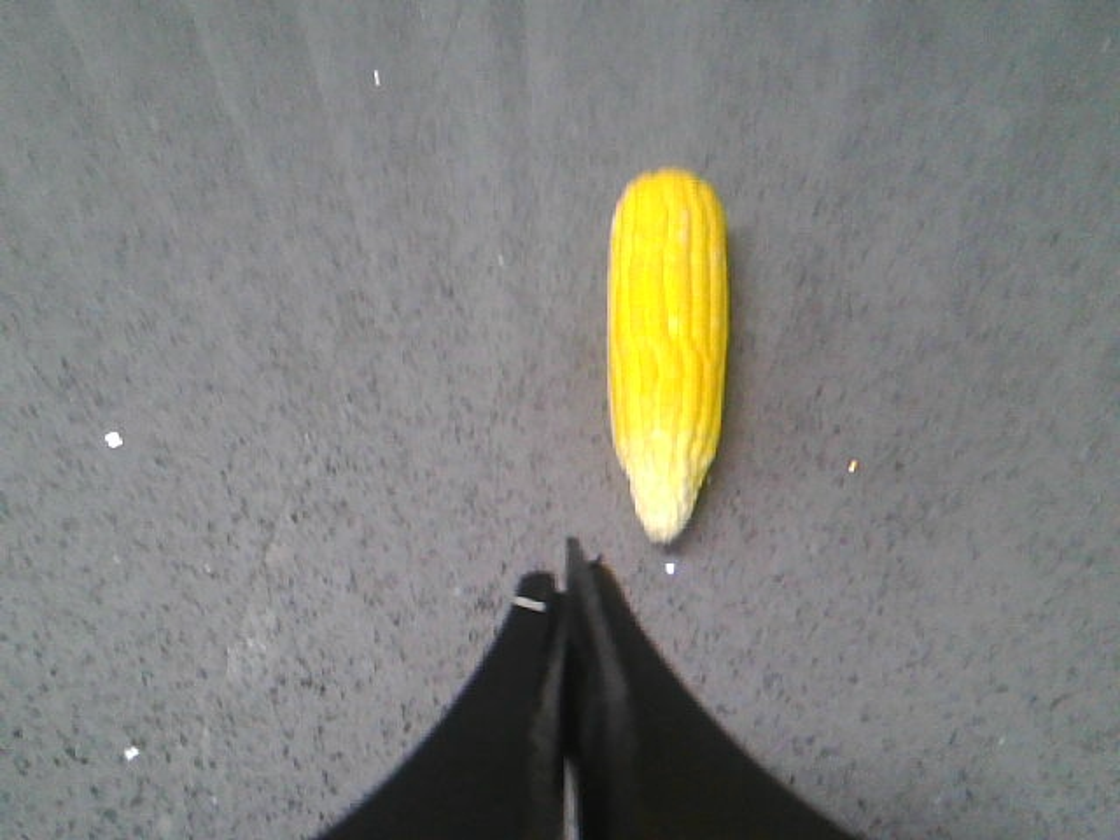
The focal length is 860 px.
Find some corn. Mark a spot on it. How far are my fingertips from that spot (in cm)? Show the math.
Where the fingertips would meet: at (576, 636), depth ≈ 11.7 cm
Corn: at (667, 298), depth ≈ 33.7 cm
Forward = object depth - fingertip depth = 33.7 - 11.7 = 22.0 cm
Right of the fingertips ≈ 4.1 cm
Down from the fingertips ≈ -7.2 cm
Straight-line distance = √(forward² + right² + down²) = √(22.0² + 4.1² + (-7.2)²) = 23.5 cm
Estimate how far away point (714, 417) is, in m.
0.32
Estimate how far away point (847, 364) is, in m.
0.37
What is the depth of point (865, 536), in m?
0.32
